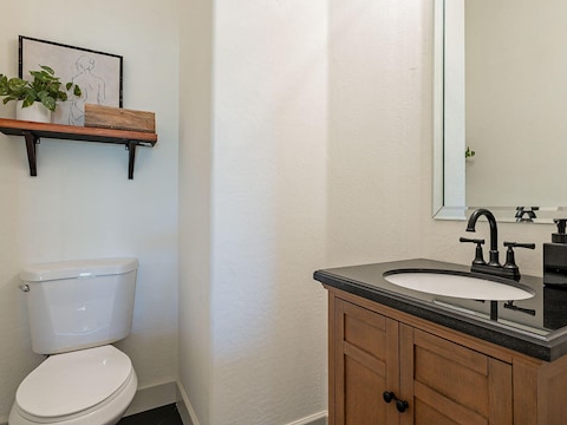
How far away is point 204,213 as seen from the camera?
1431 mm

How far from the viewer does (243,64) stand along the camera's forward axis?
138 cm

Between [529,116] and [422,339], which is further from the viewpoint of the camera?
[529,116]

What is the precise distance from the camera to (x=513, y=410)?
0.57 m

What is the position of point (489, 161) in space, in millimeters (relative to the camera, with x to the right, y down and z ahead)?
(698, -174, 1087)

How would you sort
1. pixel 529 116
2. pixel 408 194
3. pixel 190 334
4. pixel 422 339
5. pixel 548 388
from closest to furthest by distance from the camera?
pixel 548 388
pixel 422 339
pixel 529 116
pixel 408 194
pixel 190 334

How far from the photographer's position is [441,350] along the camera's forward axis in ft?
2.30

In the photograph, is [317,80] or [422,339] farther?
[317,80]

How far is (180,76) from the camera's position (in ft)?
6.29

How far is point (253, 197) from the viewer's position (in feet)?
4.62

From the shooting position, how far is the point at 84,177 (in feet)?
5.80

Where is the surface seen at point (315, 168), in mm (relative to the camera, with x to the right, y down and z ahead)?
(156, -207, 1553)

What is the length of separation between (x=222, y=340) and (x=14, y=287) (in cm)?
105

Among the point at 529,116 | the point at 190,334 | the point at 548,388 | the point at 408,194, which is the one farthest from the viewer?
the point at 190,334

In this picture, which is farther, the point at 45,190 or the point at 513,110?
the point at 45,190

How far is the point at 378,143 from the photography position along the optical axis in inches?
56.4

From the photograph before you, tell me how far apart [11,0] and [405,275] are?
2.10 m

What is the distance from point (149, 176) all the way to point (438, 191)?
1.48 metres

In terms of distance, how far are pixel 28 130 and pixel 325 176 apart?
1306mm

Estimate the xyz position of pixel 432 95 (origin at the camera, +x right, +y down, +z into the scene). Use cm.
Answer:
(58, -45, 124)

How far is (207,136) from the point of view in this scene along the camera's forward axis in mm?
1393

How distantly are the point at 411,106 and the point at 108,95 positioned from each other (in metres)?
1.50

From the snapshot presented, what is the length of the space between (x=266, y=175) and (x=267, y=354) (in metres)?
0.76
